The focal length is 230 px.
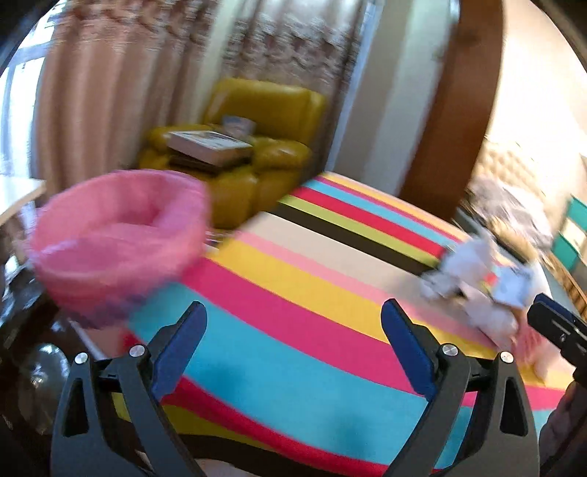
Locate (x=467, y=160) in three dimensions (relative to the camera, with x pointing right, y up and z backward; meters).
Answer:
(0.656, 0.318, -0.641)

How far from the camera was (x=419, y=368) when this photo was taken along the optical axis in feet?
0.219

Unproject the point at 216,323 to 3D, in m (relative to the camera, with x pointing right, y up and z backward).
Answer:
(-0.063, -0.063, -0.163)

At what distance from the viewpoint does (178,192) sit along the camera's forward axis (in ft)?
0.896

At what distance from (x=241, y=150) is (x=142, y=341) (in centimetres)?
113.2

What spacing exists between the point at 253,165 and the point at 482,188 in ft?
5.599

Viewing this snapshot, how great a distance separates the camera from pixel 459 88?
50.3cm

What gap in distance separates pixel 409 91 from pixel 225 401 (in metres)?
1.535

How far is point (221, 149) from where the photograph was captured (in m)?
0.917

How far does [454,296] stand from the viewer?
0.243m

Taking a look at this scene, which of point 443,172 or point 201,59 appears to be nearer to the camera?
point 443,172

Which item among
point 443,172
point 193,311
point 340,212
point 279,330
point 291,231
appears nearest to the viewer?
point 193,311

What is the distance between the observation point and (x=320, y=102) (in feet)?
4.520

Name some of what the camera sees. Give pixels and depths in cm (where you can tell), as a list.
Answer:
- striped cloth (312,294): 21.5 cm
- yellow armchair (257,147)
- pink bag (117,235)

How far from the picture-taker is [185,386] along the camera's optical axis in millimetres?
114

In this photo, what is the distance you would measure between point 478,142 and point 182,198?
0.962 meters

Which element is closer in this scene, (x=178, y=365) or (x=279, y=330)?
(x=178, y=365)

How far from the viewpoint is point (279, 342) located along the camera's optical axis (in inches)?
6.42
